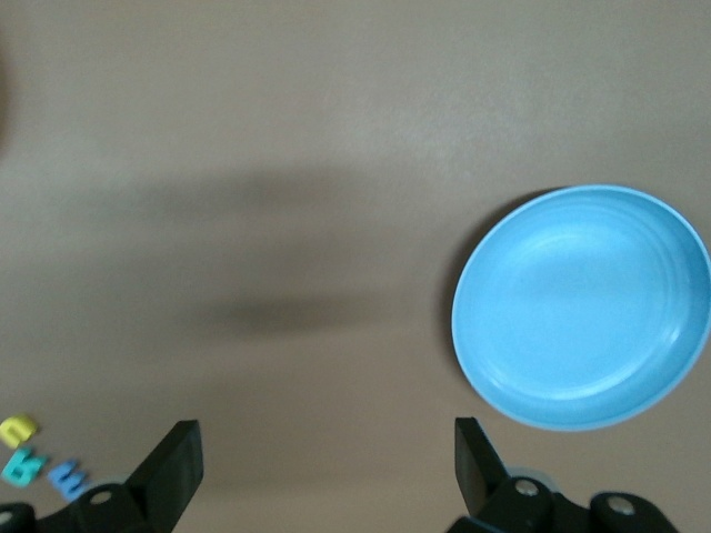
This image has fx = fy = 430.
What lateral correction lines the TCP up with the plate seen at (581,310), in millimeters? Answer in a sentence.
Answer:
The TCP must translate sideways to align with the plate seen at (581,310), by 192 mm right.
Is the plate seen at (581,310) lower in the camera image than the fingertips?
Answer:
No.
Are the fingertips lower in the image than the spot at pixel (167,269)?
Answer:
Yes.
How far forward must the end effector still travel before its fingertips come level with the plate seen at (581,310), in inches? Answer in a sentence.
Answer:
The remaining forward travel before the fingers are even with the plate seen at (581,310) is 7.1 in.
